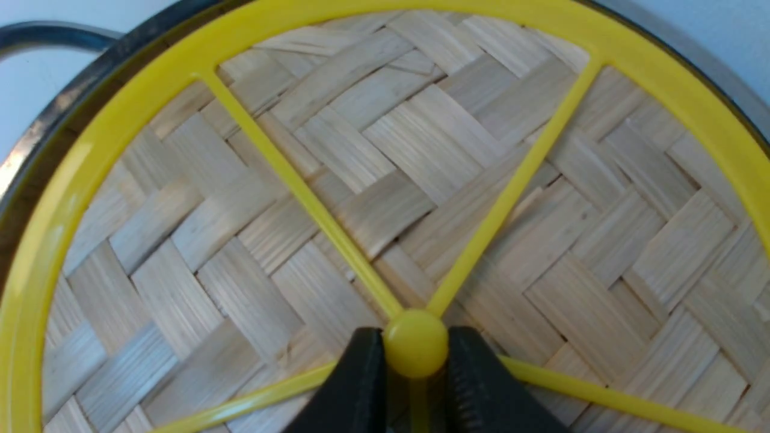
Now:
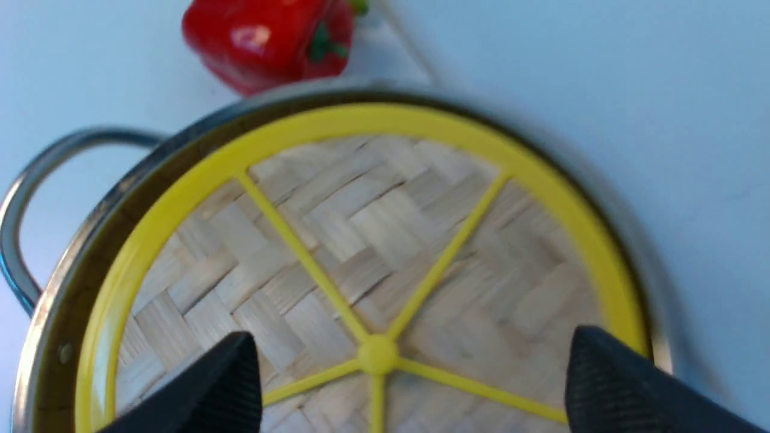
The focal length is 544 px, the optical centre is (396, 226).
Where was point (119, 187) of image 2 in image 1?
[57, 103]
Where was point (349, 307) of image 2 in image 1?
[369, 262]
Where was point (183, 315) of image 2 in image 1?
[129, 276]
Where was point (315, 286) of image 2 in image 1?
[317, 231]
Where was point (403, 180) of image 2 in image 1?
[443, 73]
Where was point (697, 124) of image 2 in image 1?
out of view
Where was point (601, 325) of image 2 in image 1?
[760, 284]
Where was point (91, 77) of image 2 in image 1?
out of view
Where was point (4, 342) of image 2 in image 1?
out of view
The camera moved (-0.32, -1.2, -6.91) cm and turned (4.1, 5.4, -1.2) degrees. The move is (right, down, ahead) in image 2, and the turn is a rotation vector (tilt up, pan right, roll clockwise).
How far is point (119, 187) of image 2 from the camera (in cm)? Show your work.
Match in image 1: (57, 103)
Lens distortion: small
With the camera's turn undone = (57, 103) rotated by (-4.1, -5.4, 1.2) degrees = (-11, 129)
Disparity in x = -11 - 119 = -130 px
Pixels from centre = -11 - 396 = -407 px
Depth = (focal length * move right - pixels from centre * move ahead) / disparity = (544 * (-0.32) - (-407) * (-6.91)) / (-130) = (-174.08 - 2812.37) / (-130) = -2986.45 / (-130) = 23.0 cm
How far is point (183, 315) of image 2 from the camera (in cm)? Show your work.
Match in image 1: (129, 276)
Lens distortion: small
With the camera's turn undone = (129, 276) rotated by (-4.1, -5.4, 1.2) degrees = (58, 313)
Disparity in x = 58 - 183 = -125 px
Pixels from centre = 58 - 396 = -338 px
Depth = (focal length * move right - pixels from centre * move ahead) / disparity = (544 * (-0.32) - (-338) * (-6.91)) / (-125) = (-174.08 - 2335.58) / (-125) = -2509.66 / (-125) = 20.1 cm
